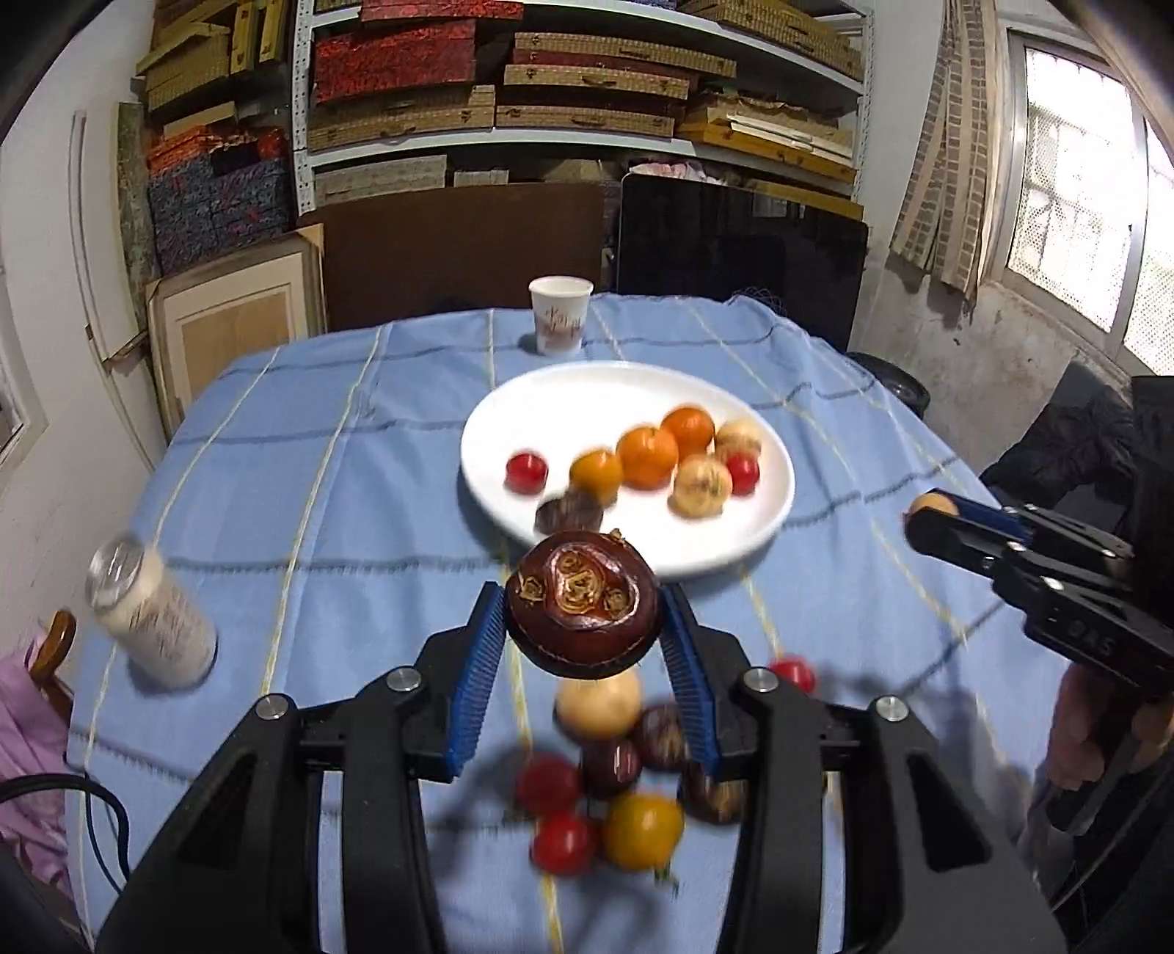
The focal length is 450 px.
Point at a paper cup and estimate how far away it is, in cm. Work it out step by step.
Pixel: (560, 299)
Endpoints: (534, 315), (585, 315)
Apparent size = 585 − 534 = 51 px
True size ≈ 5.7 cm
Distance from the camera = focal length × true size ÷ apparent size = 450 × 5.7 ÷ 51 = 50.3 cm
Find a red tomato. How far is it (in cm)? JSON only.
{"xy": [564, 842], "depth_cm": 14.5}
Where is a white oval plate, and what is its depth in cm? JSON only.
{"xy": [560, 412], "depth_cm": 40.3}
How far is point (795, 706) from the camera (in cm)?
6.5
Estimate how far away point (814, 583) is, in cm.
28.5
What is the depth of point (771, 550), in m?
0.308
